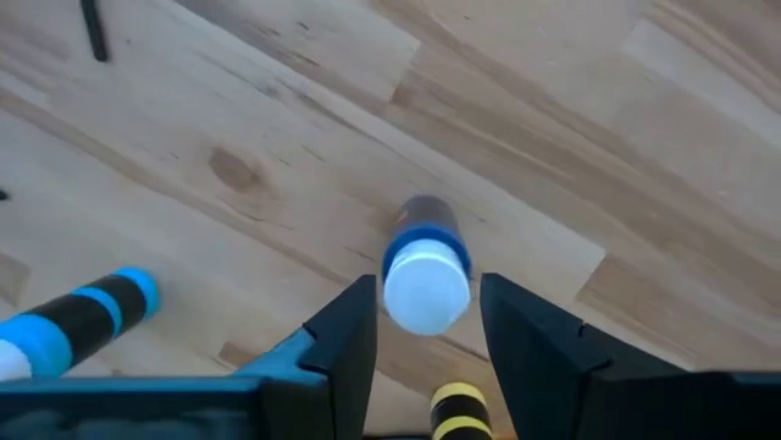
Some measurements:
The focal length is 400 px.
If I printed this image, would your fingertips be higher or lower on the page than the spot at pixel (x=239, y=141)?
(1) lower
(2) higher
1

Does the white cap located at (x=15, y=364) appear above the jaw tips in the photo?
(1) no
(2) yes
1

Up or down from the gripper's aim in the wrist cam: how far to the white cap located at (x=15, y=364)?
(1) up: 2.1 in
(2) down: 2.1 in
2

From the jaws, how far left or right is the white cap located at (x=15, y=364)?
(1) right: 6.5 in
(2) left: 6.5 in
2

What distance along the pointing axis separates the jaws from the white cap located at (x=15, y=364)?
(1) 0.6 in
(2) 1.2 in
2

